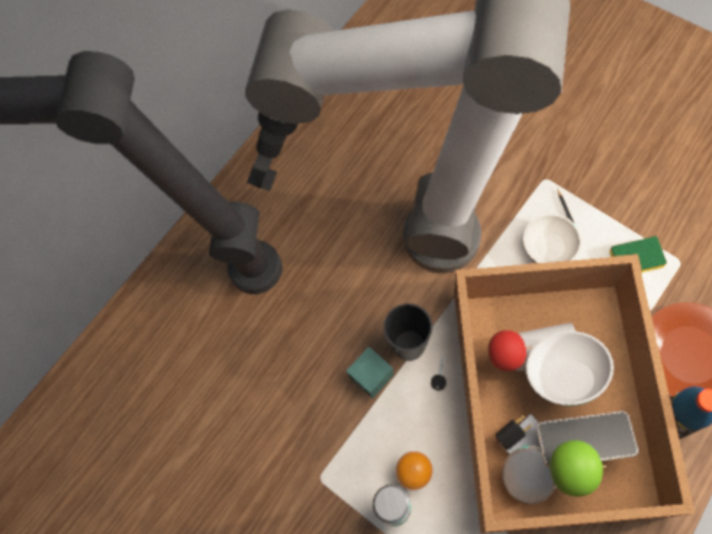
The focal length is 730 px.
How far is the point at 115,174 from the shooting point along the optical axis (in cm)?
226.3

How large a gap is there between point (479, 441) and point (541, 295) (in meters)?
0.321

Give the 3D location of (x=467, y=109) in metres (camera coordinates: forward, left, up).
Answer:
(0.897, -0.139, 0.195)

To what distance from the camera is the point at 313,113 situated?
1.034 metres

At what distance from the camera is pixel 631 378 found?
1.222m

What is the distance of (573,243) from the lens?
1.304m

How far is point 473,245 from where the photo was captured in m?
1.301

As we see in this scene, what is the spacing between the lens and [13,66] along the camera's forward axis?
2.446m

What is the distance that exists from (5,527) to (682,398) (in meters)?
1.082

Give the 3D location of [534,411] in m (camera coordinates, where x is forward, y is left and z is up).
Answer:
(1.218, -0.298, -0.241)

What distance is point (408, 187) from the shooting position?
1.394 m

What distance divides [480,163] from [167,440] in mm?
702

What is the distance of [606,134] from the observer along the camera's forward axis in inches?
55.04

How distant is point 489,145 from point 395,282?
43.9 centimetres

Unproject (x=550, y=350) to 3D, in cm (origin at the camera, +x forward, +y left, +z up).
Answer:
(117.0, -31.4, -13.4)

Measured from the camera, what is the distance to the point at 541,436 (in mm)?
1130
